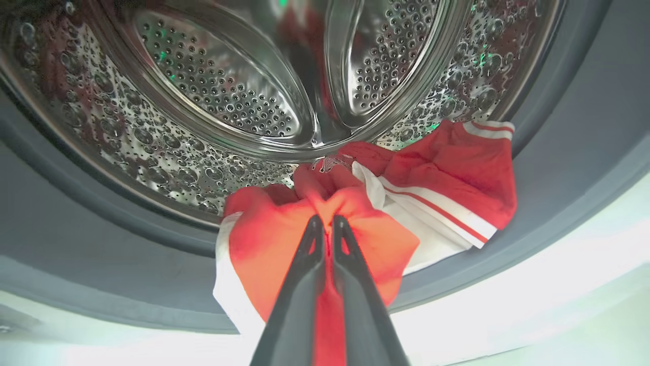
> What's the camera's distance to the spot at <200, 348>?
Somewhere near 15.9 centimetres.
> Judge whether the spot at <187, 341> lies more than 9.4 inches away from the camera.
No.
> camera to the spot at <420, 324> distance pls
The camera is 17.1 centimetres from the spot at <420, 324>.
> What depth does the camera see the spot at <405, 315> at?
That's 17.0 centimetres.
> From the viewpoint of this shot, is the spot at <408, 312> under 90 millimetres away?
No.
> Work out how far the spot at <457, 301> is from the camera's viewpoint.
It's 16.0 centimetres away.
